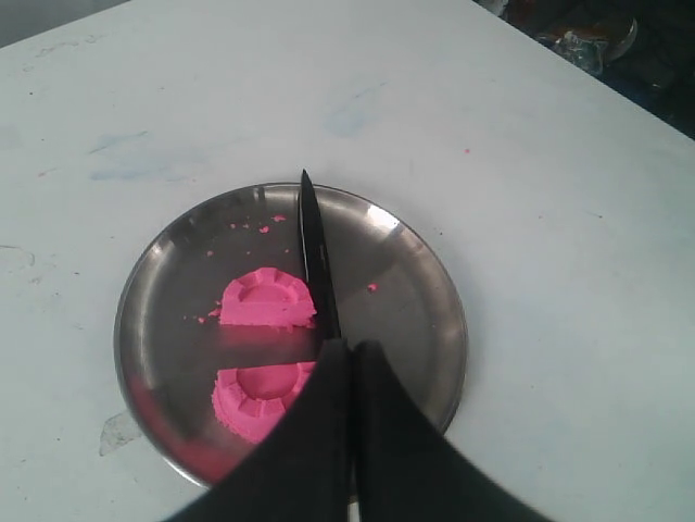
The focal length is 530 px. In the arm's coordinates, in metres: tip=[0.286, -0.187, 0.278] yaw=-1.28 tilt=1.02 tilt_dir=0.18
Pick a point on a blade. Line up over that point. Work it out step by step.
Blade: at (317, 269)
Going straight down, the gripper lands: below the image
Offset right in the image ≈ 0.018 m
Offset up in the image ≈ 0.201 m
Image right, in the arm's axes = (cos(yaw), sin(yaw)) = (cos(-1.28), sin(-1.28)) = (0.287, -0.958)
Image up, in the arm's axes = (-sin(yaw), cos(yaw)) = (0.958, 0.287)
Move = offset right × image right + offset up × image up = 0.018 × (0.287, -0.958) + 0.201 × (0.958, 0.287) = (0.198, 0.040) m
Target = tip + move = (0.286, -0.187) + (0.198, 0.040) = (0.484, -0.147) m
Distance to move = √(0.198² + 0.040²) = 0.202 m
Lined up already (within 0.02 m)? 0.202 ≥ 0.02, so no
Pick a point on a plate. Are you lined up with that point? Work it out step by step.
Plate: at (396, 298)
Going straight down, the gripper lands: below the image
Offset right in the image ≈ 0.086 m
Offset up in the image ≈ 0.181 m
Image right, in the arm's axes = (cos(yaw), sin(yaw)) = (cos(-1.28), sin(-1.28)) = (0.287, -0.958)
Image up, in the arm's axes = (-sin(yaw), cos(yaw)) = (0.958, 0.287)
Move = offset right × image right + offset up × image up = 0.086 × (0.287, -0.958) + 0.181 × (0.958, 0.287) = (0.198, -0.030) m
Target = tip + move = (0.286, -0.187) + (0.198, -0.030) = (0.484, -0.217) m
Distance to move = √(0.198² + (-0.030)²) = 0.200 m
Lined up (within 0.02 m)? 0.200 ≥ 0.02, so no
